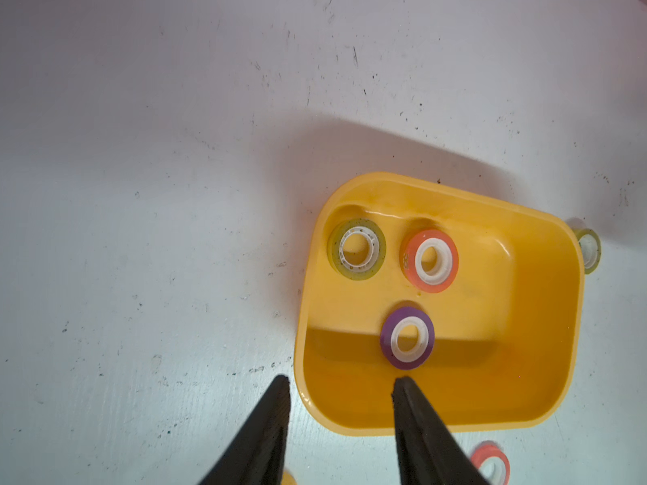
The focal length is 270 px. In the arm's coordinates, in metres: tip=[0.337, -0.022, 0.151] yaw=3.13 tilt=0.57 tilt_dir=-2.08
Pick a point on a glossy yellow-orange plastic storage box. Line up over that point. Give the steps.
Glossy yellow-orange plastic storage box: pixel (494, 376)
Spot straight below the gripper: (303, 330)
Gap right in the picture ≈ 0.192 m
Gap up in the picture ≈ -0.069 m
Picture right, in the arm's axes = (cos(yaw), sin(yaw)) = (cos(3.13), sin(3.13)) = (-1.000, 0.012)
Picture up, in the arm's axes = (-sin(yaw), cos(yaw)) = (-0.012, -1.000)
Move = gap right * picture right + gap up * picture up = 0.192 * (-1.000, 0.012) + (-0.069) * (-0.012, -1.000) = (-0.191, 0.071) m
New position = tip + move = (0.337, -0.022) + (-0.191, 0.071) = (0.146, 0.049) m
Distance to move = sqrt((-0.191)^2 + 0.071^2) = 0.204 m
Lined up already (within 0.02 m)? 0.204 >= 0.02, so no
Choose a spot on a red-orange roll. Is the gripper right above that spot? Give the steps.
Red-orange roll: pixel (432, 280)
Spot straight below the gripper: (303, 330)
Gap right in the picture ≈ 0.130 m
Gap up in the picture ≈ 0.019 m
Picture right, in the arm's axes = (cos(yaw), sin(yaw)) = (cos(3.13), sin(3.13)) = (-1.000, 0.012)
Picture up, in the arm's axes = (-sin(yaw), cos(yaw)) = (-0.012, -1.000)
Move = gap right * picture right + gap up * picture up = 0.130 * (-1.000, 0.012) + 0.019 * (-0.012, -1.000) = (-0.130, -0.017) m
New position = tip + move = (0.337, -0.022) + (-0.130, -0.017) = (0.207, -0.039) m
Distance to move = sqrt((-0.130)^2 + (-0.017)^2) = 0.131 m
Lined up (within 0.02 m)? 0.131 >= 0.02, so no
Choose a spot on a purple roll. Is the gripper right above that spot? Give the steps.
Purple roll: pixel (405, 359)
Spot straight below the gripper: (303, 330)
Gap right in the picture ≈ 0.106 m
Gap up in the picture ≈ -0.050 m
Picture right, in the arm's axes = (cos(yaw), sin(yaw)) = (cos(3.13), sin(3.13)) = (-1.000, 0.012)
Picture up, in the arm's axes = (-sin(yaw), cos(yaw)) = (-0.012, -1.000)
Move = gap right * picture right + gap up * picture up = 0.106 * (-1.000, 0.012) + (-0.050) * (-0.012, -1.000) = (-0.105, 0.051) m
New position = tip + move = (0.337, -0.022) + (-0.105, 0.051) = (0.232, 0.029) m
Distance to move = sqrt((-0.105)^2 + 0.051^2) = 0.117 m
Lined up (within 0.02 m)? 0.117 >= 0.02, so no
